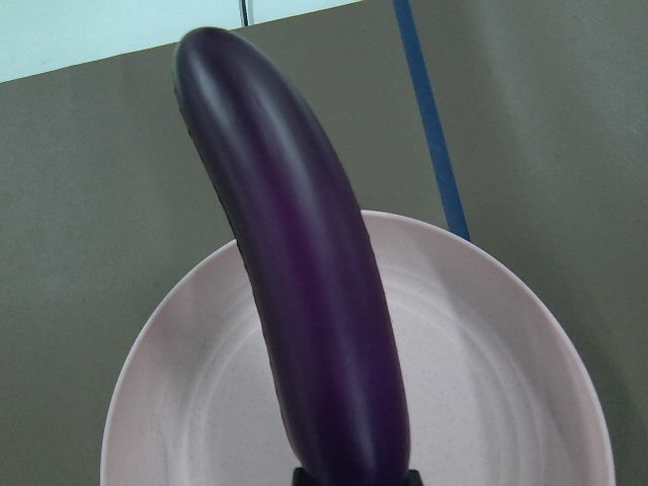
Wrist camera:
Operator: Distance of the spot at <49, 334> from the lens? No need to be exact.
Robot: 28 centimetres.
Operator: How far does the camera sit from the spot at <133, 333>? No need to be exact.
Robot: Somewhere near 27 centimetres.
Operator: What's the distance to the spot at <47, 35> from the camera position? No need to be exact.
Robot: About 47 centimetres from the camera.
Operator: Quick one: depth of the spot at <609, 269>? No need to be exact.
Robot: It's roughly 24 centimetres from the lens.
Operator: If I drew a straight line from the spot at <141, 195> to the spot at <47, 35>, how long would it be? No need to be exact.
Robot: The distance is about 30 centimetres.
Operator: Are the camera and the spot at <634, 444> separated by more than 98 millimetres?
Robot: yes
